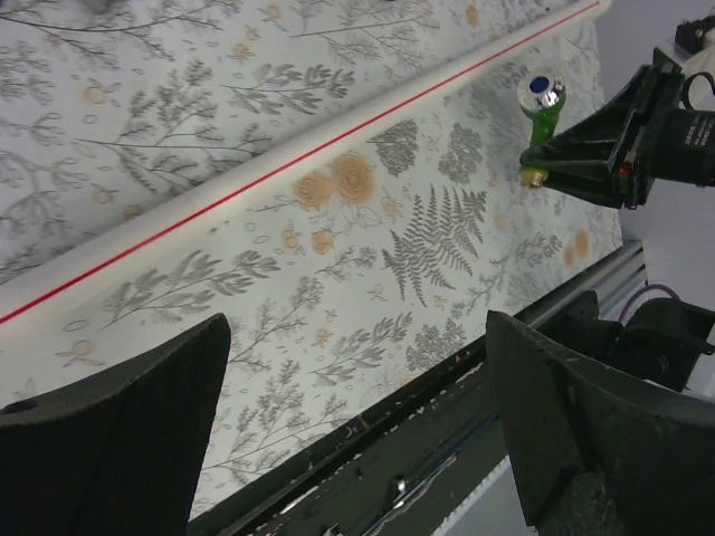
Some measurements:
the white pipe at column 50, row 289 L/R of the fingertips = left
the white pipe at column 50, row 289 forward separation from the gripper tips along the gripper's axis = 1.6 in
